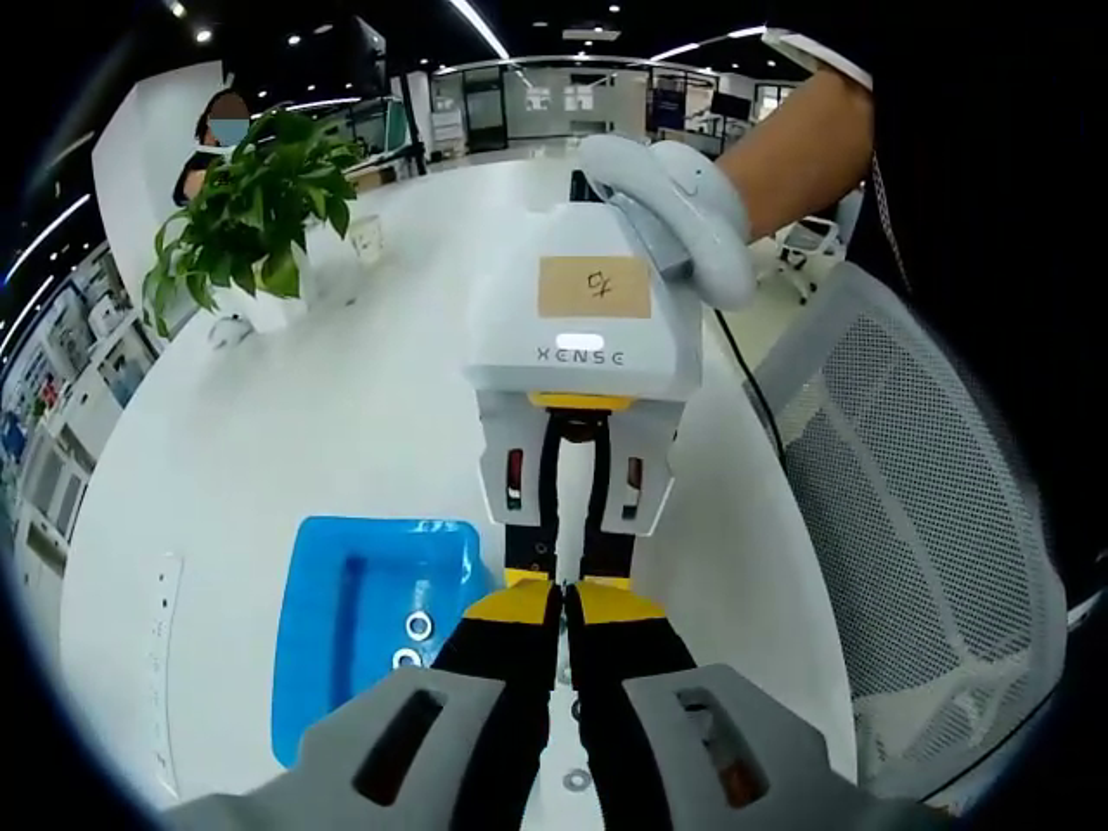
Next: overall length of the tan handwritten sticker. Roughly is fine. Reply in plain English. The length of the tan handwritten sticker is about 25 millimeters.
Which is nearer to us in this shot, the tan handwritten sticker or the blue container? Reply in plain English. The nearer to the camera, of the tan handwritten sticker and the blue container, is the tan handwritten sticker.
